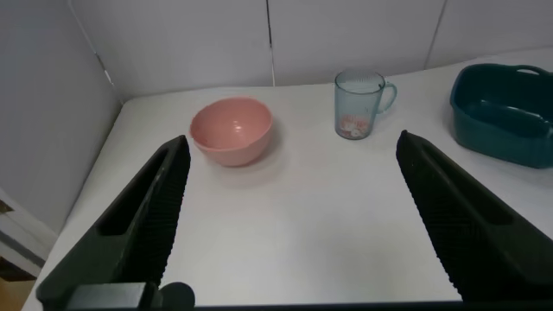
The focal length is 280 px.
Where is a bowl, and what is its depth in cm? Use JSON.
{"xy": [232, 130], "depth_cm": 56.2}
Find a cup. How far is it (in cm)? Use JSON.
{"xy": [359, 103], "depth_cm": 46.9}
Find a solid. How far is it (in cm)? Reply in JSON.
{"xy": [354, 127], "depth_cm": 51.0}
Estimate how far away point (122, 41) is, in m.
0.634
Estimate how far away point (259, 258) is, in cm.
38.3
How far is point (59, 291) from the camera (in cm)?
6.1
